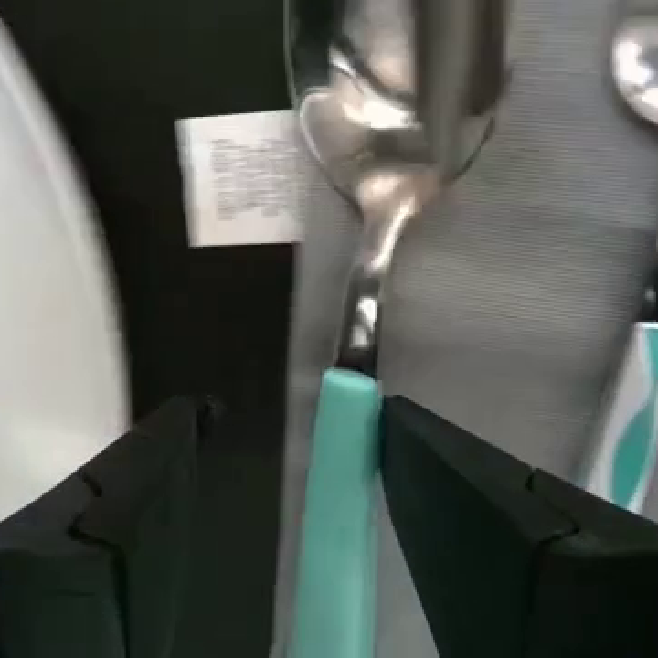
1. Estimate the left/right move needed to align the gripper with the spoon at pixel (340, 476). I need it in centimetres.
Right by 0.7 cm
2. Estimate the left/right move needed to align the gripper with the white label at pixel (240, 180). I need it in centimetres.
Left by 1.1 cm
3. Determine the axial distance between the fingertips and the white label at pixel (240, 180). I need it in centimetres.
1.9 cm
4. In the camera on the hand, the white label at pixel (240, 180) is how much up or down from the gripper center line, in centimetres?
Up by 4.3 cm
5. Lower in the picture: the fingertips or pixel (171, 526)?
Pixel (171, 526)
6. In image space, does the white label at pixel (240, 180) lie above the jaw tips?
Yes
